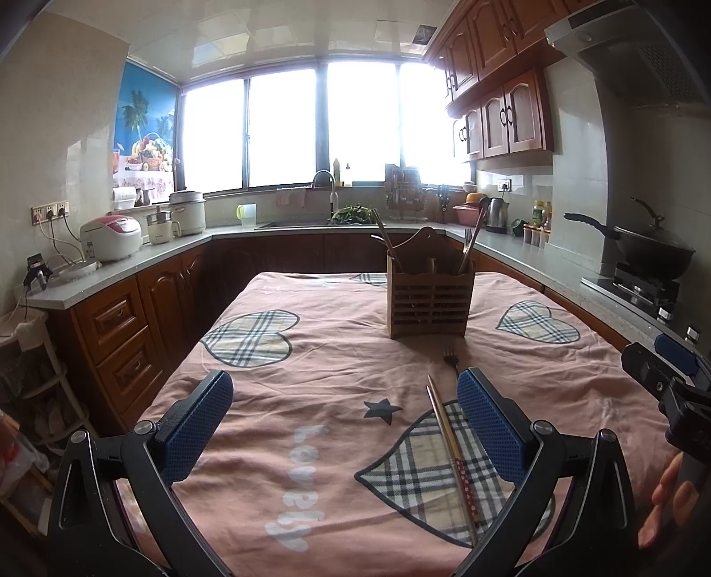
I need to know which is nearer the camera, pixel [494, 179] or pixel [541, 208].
Pixel [541, 208].

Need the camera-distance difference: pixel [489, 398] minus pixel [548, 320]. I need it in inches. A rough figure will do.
-15 inches.

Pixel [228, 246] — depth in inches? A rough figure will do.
62 inches.

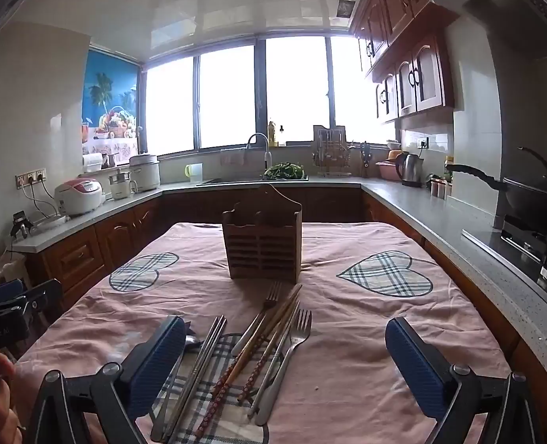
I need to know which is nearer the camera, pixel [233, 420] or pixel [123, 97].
Pixel [233, 420].

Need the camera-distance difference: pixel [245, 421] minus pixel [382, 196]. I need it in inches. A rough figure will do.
-34 inches.

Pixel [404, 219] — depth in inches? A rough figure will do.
30 inches.

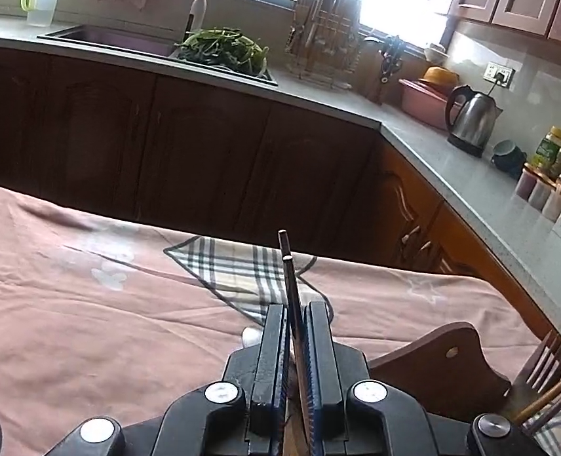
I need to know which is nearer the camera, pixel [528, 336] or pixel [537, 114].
Pixel [528, 336].

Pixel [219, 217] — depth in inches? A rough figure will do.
54 inches.

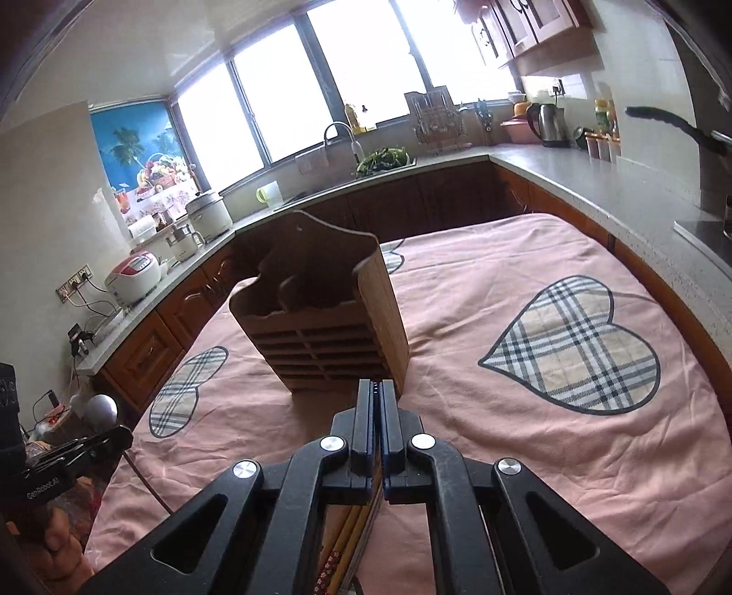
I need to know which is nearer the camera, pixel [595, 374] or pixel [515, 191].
Pixel [595, 374].

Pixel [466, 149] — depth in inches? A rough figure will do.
51 inches.

